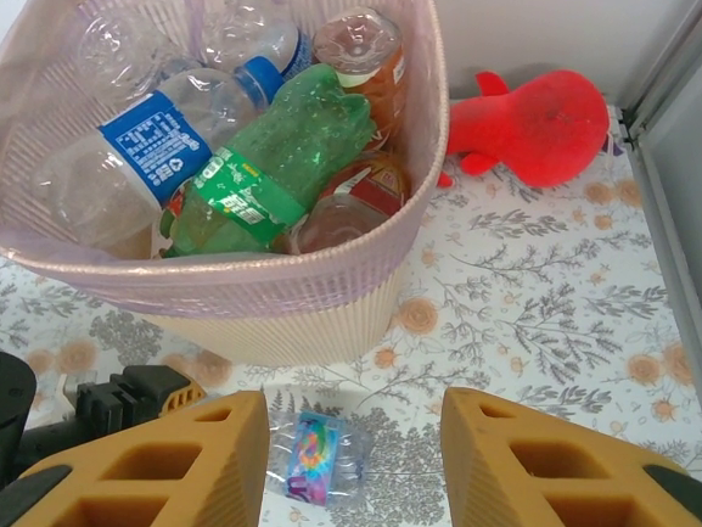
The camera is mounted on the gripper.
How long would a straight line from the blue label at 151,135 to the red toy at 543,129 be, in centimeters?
Straight line: 38.9 centimeters.

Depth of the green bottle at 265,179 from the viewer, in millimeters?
258 millimeters from the camera.

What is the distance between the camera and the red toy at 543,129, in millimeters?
The red toy at 543,129 sits about 494 millimeters away.

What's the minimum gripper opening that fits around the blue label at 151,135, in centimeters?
Roughly 4.9 centimeters.

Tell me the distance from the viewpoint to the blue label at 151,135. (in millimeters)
266 millimeters.

